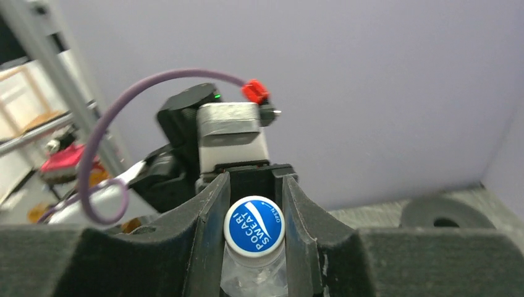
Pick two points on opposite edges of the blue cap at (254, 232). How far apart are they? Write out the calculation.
Actual span ≈ 2.8 cm
Edge pixels: (254, 196), (254, 257)
Span in the image = 257 − 196 = 61 px
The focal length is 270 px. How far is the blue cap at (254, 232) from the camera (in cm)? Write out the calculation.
Distance = focal length × actual span / span in the image = 270 × 2.8 / 61 = 12.4 cm
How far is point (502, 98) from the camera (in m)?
0.654
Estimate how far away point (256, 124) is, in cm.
19.5
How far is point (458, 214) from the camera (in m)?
0.648
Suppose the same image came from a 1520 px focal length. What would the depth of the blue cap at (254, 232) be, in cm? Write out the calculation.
Distance = focal length × actual span / span in the image = 1520 × 2.8 / 61 = 69.8 cm
